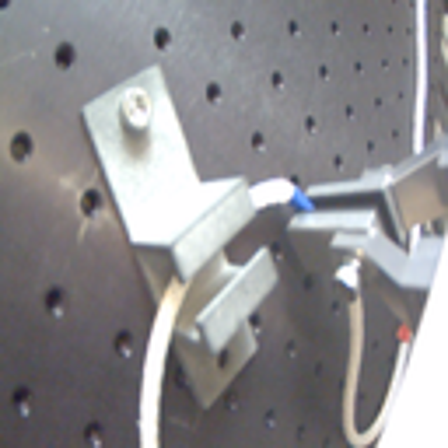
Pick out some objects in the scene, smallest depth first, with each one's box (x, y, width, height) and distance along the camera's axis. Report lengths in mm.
- silver metal bracket: [84, 66, 192, 340]; 100 mm
- white cable: [140, 276, 49, 172]; 101 mm
- metal screw: [119, 88, 31, 45]; 107 mm
- white cable: [343, 294, 67, 154]; 197 mm

